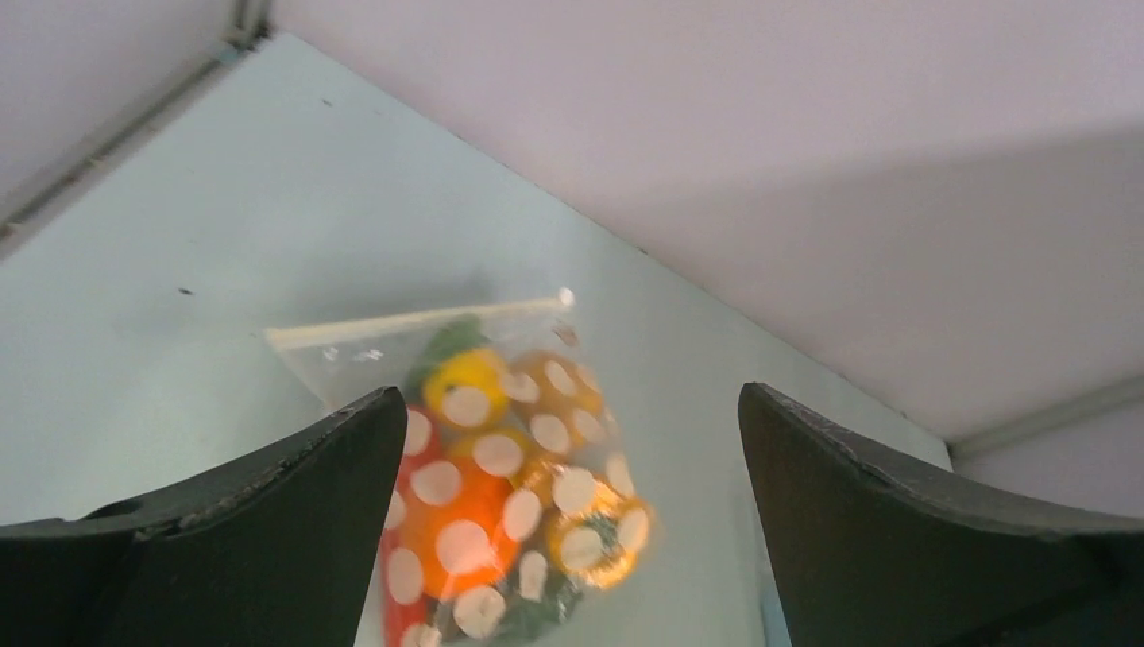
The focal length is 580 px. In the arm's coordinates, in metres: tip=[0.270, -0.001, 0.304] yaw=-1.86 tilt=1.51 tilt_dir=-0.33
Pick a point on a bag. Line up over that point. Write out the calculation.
Bag: at (518, 522)
Where the gripper would land: (319, 601)
Error right in the picture ~ 0.088 m
Error up in the picture ~ 0.038 m
Picture right, in the arm's axes = (cos(yaw), sin(yaw)) = (cos(-1.86), sin(-1.86)) = (-0.285, -0.958)
Picture up, in the arm's axes = (-sin(yaw), cos(yaw)) = (0.958, -0.285)
Move = error right * picture right + error up * picture up = 0.088 * (-0.285, -0.958) + 0.038 * (0.958, -0.285) = (0.011, -0.095) m
Goal = tip + move = (0.270, -0.001) + (0.011, -0.095) = (0.281, -0.096) m
Length of the move = sqrt(0.011**2 + (-0.095)**2) = 0.096 m
Lined up to begin with (within 0.02 m)? 0.096 >= 0.02, so no
